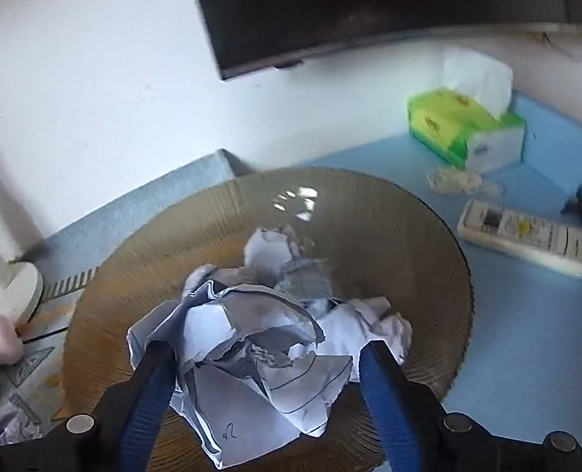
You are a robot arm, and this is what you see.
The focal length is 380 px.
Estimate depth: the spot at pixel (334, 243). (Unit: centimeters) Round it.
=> about 29cm
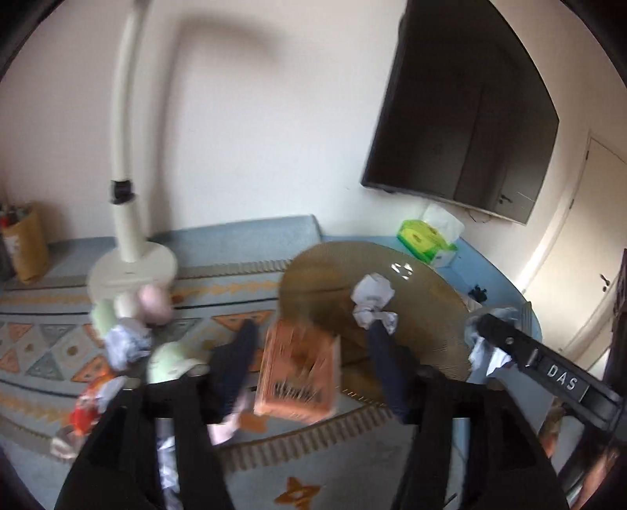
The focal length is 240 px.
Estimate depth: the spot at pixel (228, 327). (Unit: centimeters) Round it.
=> about 29cm
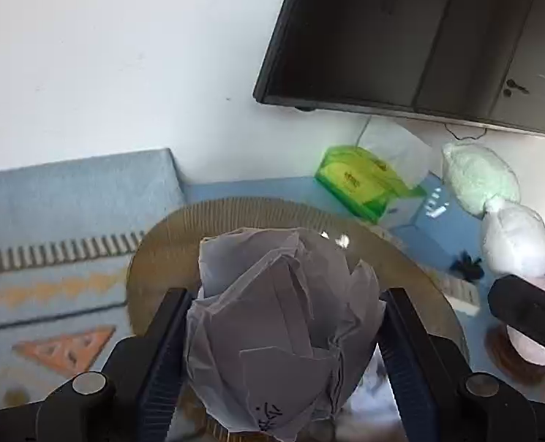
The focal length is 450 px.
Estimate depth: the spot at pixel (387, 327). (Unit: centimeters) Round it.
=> about 11cm
